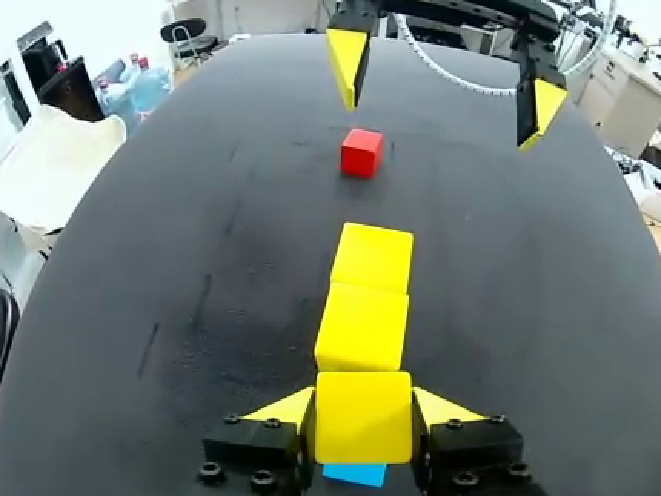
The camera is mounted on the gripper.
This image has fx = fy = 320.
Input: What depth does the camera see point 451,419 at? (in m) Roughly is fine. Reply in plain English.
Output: From the viewpoint of this photo, point 451,419 is 0.08m away.
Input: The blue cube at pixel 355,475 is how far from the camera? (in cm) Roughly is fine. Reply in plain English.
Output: The depth of the blue cube at pixel 355,475 is 13cm.
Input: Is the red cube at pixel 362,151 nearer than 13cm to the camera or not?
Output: No
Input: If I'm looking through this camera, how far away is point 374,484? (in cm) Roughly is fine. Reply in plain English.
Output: The distance from the camera to point 374,484 is 13cm.
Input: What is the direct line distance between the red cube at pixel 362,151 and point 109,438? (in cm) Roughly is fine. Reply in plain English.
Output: The red cube at pixel 362,151 and point 109,438 sit about 30cm from each other.
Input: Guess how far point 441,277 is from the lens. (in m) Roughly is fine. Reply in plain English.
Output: Looking through the camera, point 441,277 is about 0.23m away.
